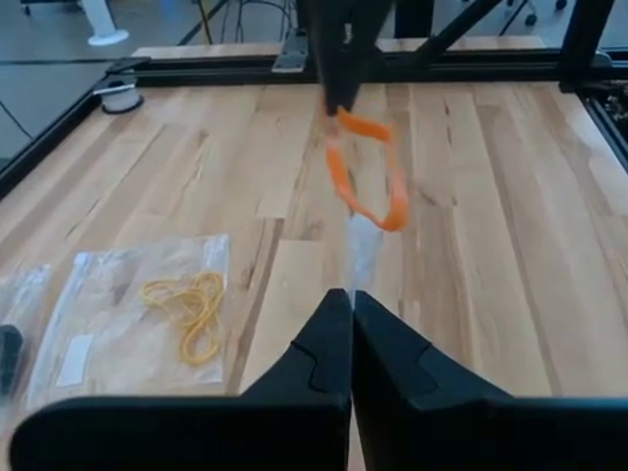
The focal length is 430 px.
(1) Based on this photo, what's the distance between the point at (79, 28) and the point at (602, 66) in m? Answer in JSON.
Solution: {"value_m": 4.107}
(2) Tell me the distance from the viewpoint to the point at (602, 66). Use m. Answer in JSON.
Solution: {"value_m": 0.597}
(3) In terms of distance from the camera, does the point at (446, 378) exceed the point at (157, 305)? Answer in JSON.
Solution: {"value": false}
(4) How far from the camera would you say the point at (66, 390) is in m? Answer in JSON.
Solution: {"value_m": 0.319}
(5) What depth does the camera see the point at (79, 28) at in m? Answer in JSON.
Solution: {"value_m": 3.561}
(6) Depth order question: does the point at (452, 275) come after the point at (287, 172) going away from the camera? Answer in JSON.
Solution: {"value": false}
